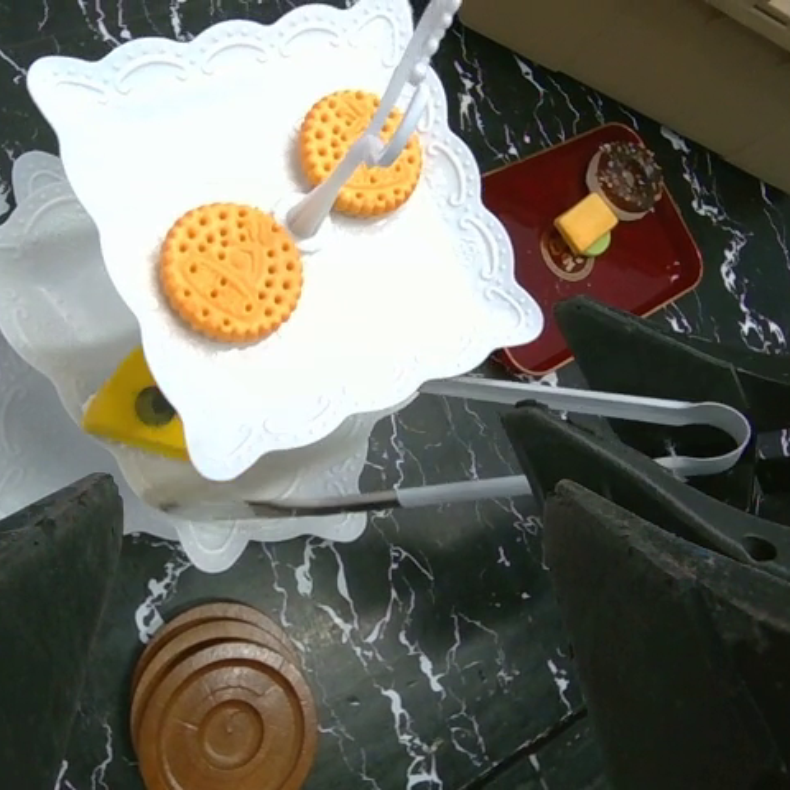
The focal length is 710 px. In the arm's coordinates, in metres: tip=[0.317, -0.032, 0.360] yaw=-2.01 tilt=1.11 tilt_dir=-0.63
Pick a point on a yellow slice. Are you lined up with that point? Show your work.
Yellow slice: at (129, 415)
Where the gripper would land if lowered vertically: (183, 519)
Gap right in the picture ≈ -0.028 m
Gap up in the picture ≈ 0.045 m
Picture right, in the arm's axes = (cos(yaw), sin(yaw)) = (cos(-2.01), sin(-2.01)) = (-0.425, -0.905)
Picture up, in the arm's axes = (-sin(yaw), cos(yaw)) = (0.905, -0.425)
Move = gap right * picture right + gap up * picture up = -0.028 * (-0.425, -0.905) + 0.045 * (0.905, -0.425) = (0.053, 0.006) m
Target = tip + move = (0.317, -0.032) + (0.053, 0.006) = (0.370, -0.026) m
Distance to move = sqrt(0.053^2 + 0.006^2) = 0.053 m
Lined up (within 0.02 m)? 0.053 >= 0.02, so no
